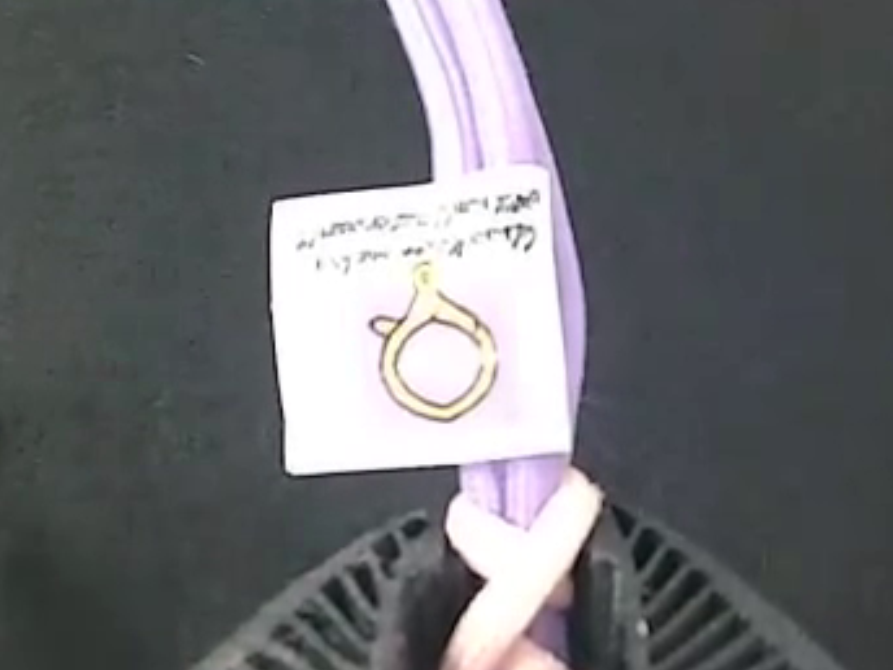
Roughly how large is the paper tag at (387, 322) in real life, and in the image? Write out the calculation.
Physical size: about 3.3 cm
Endpoints: (273, 332), (558, 309)
Apparent size = sqrt((558 - 273)^2 + (332 - 309)^2) = 286 px
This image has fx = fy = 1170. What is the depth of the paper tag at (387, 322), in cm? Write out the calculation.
Distance from the camera = focal length * physical size / apparent size = 1170 * 3.3 / 286 = 13.5 cm
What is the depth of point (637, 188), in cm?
37.3
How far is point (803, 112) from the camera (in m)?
0.380
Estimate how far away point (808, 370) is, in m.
0.347
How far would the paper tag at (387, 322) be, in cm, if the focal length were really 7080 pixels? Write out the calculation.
Distance from the camera = focal length * physical size / apparent size = 7080 * 3.3 / 286 = 81.7 cm
